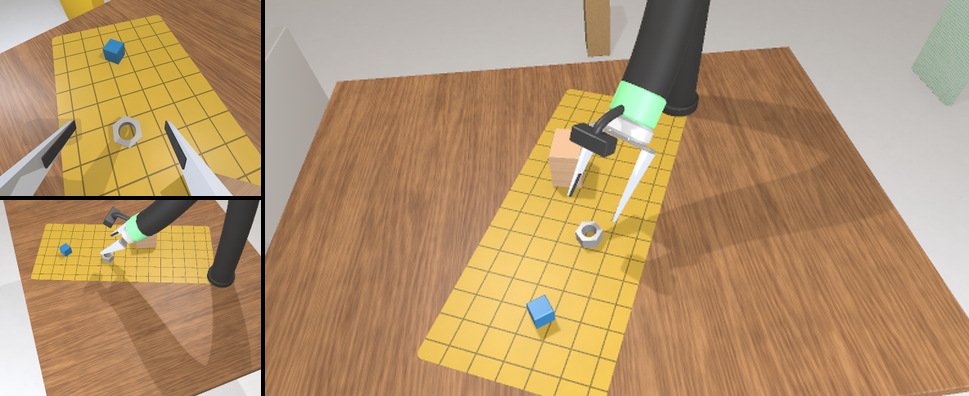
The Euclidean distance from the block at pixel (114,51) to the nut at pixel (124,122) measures 12.8 cm.
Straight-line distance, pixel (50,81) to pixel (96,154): 16.0 cm.
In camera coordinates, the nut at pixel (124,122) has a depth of 16.6 cm.
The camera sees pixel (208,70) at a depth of 22.7 cm.
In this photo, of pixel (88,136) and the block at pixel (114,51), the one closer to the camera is pixel (88,136).
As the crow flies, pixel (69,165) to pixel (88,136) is 4.4 cm.
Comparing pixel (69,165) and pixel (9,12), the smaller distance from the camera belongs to pixel (69,165).
